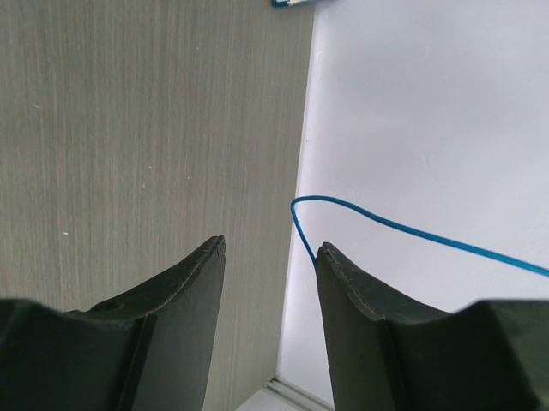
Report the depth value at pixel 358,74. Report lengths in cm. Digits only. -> 60
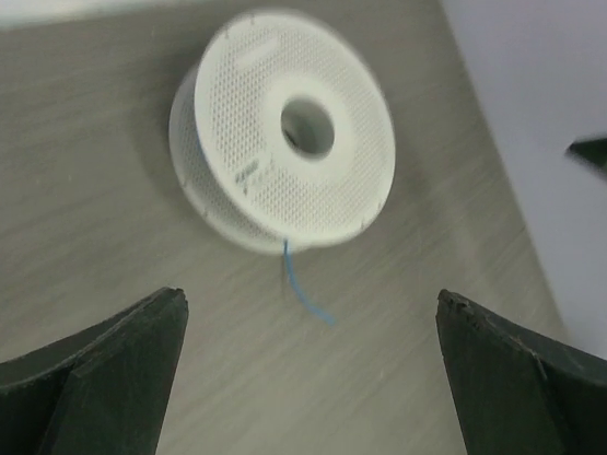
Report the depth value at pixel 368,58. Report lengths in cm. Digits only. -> 52
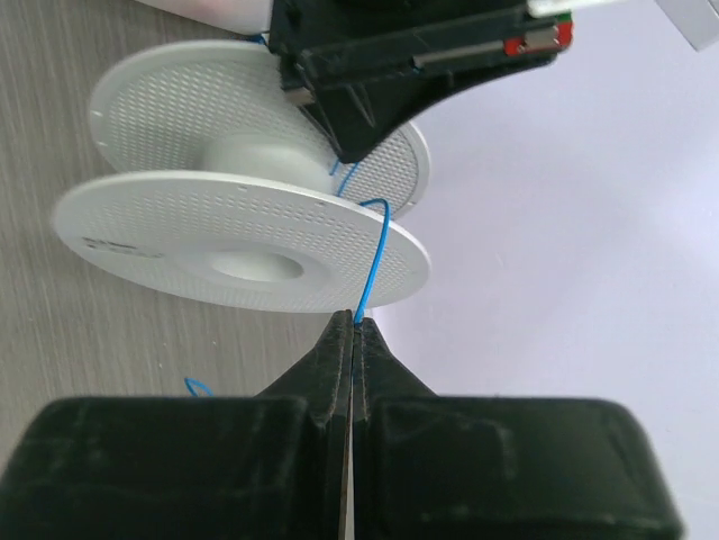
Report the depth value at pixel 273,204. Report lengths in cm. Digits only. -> 18
